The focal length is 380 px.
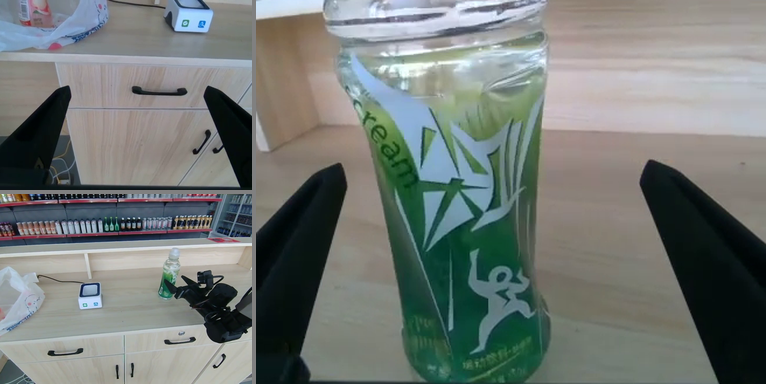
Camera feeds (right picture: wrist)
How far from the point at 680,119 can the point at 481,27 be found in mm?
360

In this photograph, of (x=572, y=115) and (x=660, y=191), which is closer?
(x=660, y=191)

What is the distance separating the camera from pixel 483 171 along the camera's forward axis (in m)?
0.12

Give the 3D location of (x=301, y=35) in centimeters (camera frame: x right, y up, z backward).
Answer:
(-27.0, 20.1, -46.6)

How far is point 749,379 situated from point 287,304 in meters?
0.10

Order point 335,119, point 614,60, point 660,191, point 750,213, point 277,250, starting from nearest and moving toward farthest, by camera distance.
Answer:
point 277,250
point 660,191
point 750,213
point 614,60
point 335,119

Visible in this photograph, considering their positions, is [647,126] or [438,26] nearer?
[438,26]

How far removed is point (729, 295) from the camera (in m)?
0.09

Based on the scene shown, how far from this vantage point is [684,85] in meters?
0.40

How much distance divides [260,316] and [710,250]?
0.10m

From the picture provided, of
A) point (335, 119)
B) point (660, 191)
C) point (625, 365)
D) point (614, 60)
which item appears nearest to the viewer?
point (660, 191)

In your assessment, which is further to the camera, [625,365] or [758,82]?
[758,82]

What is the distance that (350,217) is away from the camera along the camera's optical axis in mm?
326

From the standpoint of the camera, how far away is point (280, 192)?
1.216ft

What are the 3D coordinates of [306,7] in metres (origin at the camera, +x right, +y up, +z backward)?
(-0.195, 0.177, -0.346)

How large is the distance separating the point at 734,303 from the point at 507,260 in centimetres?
6.7

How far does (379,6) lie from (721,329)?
4.46 inches

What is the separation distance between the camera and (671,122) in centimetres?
41.5

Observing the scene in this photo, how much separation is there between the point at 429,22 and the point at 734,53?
1.201 feet

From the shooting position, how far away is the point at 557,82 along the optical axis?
1.384 ft

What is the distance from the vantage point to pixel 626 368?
0.647 feet

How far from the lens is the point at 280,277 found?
0.07 metres

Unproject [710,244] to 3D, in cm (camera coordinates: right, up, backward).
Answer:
(4.6, -1.2, -9.4)
